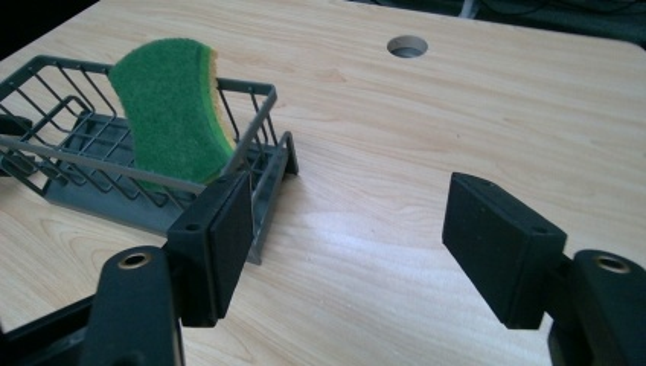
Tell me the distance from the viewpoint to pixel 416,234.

26.6 cm

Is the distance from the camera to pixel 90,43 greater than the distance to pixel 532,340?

Yes

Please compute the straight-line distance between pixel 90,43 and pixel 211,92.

40.7 cm

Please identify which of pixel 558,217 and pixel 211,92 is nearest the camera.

Pixel 211,92

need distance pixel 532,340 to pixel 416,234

10.2 cm

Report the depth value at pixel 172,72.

21.6 cm

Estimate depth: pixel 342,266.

25.6 cm

